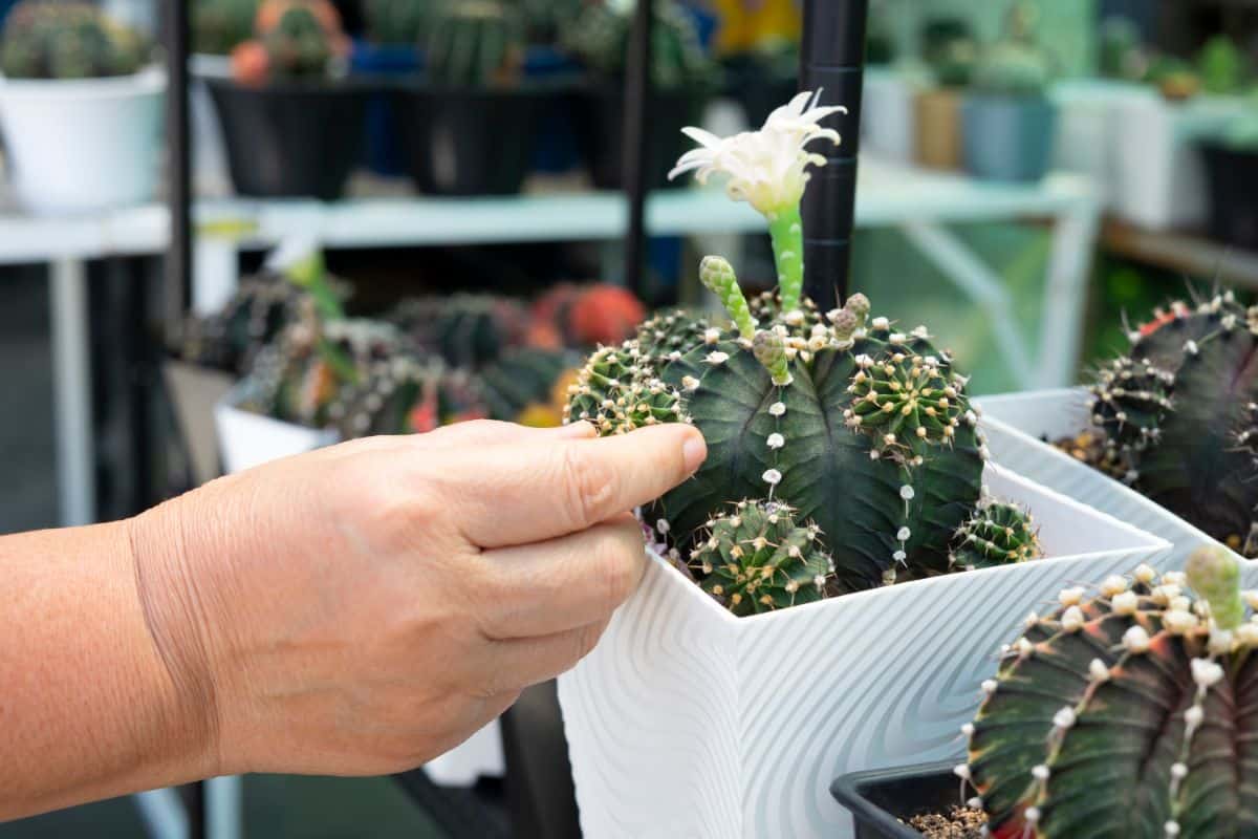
The flowering cactus at 799,407 and the black plastic pot at 291,136 sit about 118 centimetres from each other.
The depth of the flowering cactus at 799,407 is 61 centimetres.
Looking at the square white pot at 1074,475 and the black plastic pot at 291,136, what sits nearer the lens is the square white pot.
The estimated depth of the spot at 442,590 from the camera is 58 centimetres.
Along the camera's viewing axis, the spot at 971,510 is 62 centimetres out.
